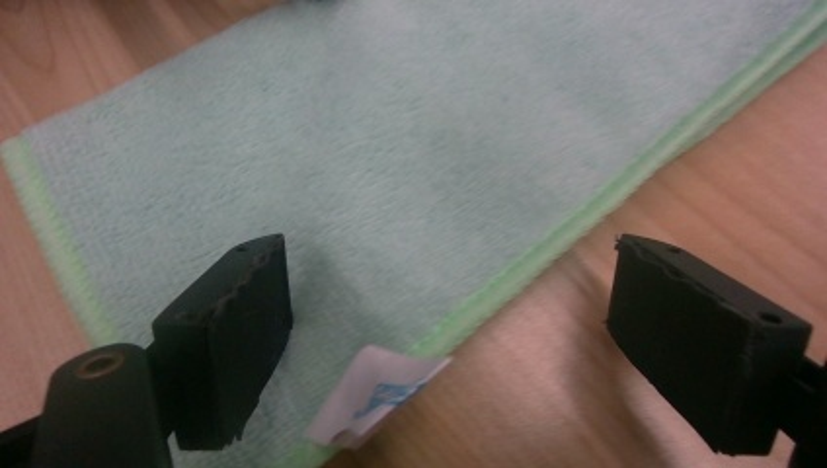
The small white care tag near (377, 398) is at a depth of 4 inches.
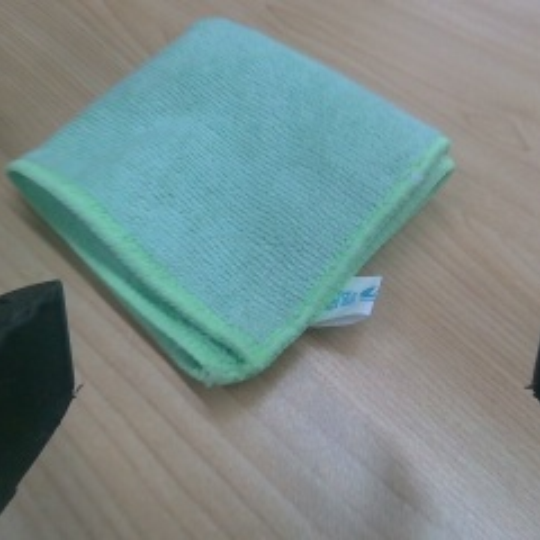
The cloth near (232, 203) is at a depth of 7 inches.
